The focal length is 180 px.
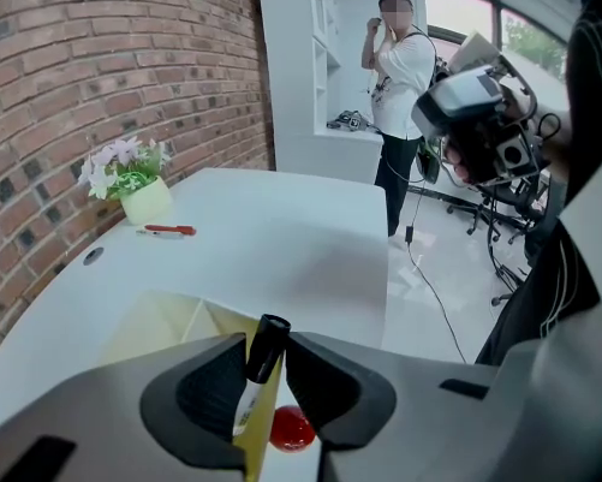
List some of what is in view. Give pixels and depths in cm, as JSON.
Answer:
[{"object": "pen", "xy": [257, 375], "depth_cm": 9.6}]

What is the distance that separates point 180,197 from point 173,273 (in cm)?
27.4

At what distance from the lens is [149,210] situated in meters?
0.32

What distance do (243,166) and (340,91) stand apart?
54.38 inches

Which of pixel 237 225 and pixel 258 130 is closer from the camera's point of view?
pixel 237 225

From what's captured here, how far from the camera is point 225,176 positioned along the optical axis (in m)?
0.50

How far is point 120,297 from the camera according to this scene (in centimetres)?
18.3

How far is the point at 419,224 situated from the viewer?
5.470 feet

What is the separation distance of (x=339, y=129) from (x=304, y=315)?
1.18 m

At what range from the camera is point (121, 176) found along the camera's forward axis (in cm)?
23.8

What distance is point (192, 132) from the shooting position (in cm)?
51.9

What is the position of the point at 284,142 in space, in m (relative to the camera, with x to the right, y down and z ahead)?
(-0.084, -0.573, 0.976)

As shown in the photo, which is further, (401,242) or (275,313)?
(401,242)

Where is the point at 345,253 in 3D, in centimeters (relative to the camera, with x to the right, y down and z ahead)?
(6.7, 1.8, 27.2)

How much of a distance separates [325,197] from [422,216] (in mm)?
1848

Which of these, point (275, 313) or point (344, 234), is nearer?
point (275, 313)

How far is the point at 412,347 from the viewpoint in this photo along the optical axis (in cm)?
84.4

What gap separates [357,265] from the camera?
0.26 m
